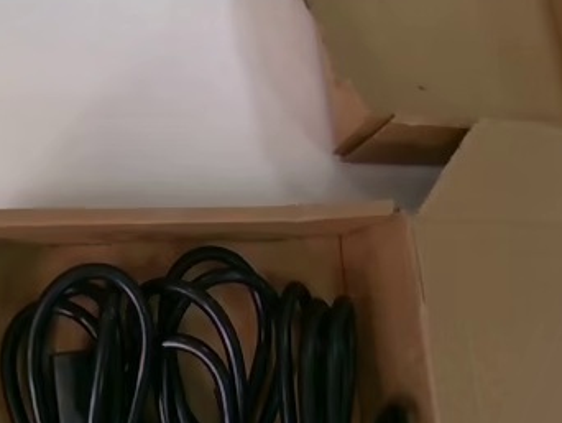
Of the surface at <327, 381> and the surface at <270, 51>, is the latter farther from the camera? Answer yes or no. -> yes
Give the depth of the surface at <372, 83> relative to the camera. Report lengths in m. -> 0.368 meters
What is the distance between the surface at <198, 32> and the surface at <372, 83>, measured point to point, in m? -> 0.101 meters
